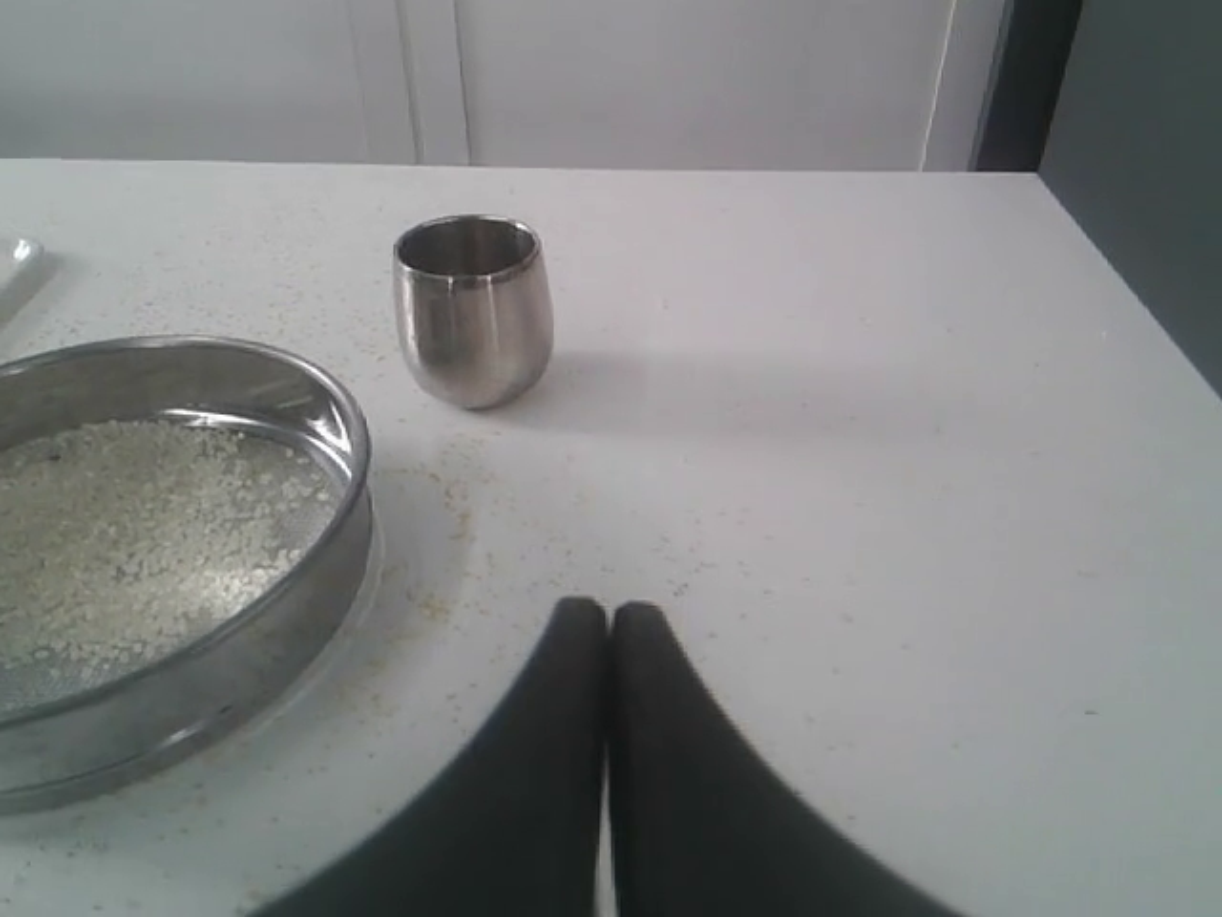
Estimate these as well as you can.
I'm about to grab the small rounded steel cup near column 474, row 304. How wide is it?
~7.1 centimeters.
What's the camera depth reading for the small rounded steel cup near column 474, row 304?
~41.2 centimeters.
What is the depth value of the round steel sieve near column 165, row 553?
~37.9 centimeters.
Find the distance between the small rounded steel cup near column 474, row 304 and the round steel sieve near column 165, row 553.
~16.1 centimeters.
